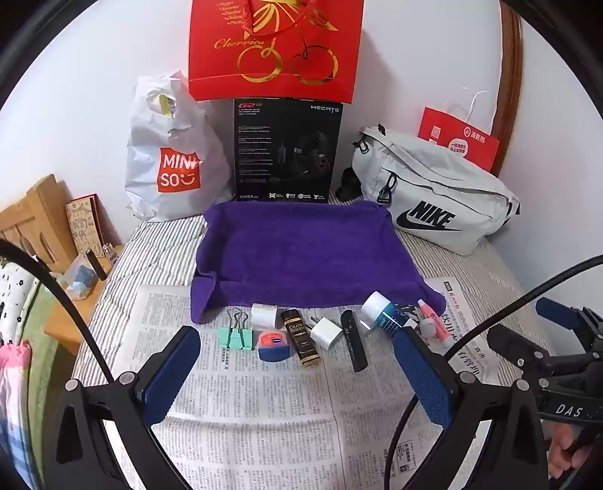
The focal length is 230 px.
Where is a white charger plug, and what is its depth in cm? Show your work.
Location: (326, 332)
Edges: (315, 343), (330, 320)
Apparent size = √((330 − 315)² + (343 − 320)²) = 27 px
True size ≈ 3.3 cm
Depth = focal length × true size / apparent size = 230 × 3.3 / 27 = 28.1 cm
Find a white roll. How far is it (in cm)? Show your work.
Location: (264, 315)
Edges: (250, 316), (276, 319)
Apparent size = √((276 − 250)² + (319 − 316)²) = 26 px
True size ≈ 3.2 cm
Depth = focal length × true size / apparent size = 230 × 3.2 / 26 = 28.3 cm
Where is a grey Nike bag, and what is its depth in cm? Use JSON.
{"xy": [433, 189], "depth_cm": 39.2}
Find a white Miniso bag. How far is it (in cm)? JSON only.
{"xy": [170, 158], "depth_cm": 34.3}
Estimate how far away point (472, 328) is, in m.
0.291
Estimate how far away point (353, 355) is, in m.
0.253
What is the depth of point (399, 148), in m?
0.376
